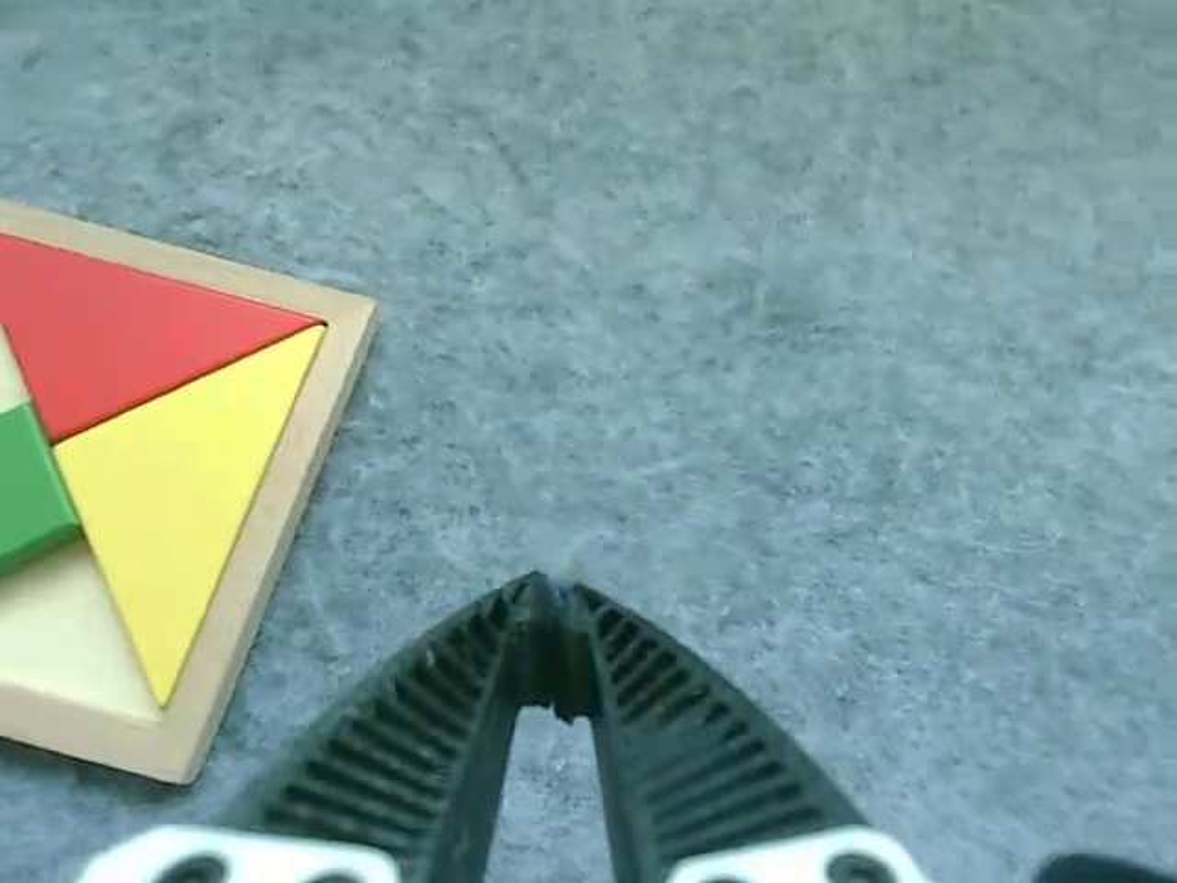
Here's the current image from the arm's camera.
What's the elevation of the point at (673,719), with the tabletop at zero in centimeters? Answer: 10.2
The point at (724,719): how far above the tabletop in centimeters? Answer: 10.3
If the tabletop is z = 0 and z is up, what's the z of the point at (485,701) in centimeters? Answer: 9.8
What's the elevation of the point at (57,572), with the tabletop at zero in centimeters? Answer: 0.0
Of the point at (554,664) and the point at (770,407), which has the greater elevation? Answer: point at (554,664)
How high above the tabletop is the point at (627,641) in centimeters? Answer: 8.8
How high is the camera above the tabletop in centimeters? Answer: 20.2
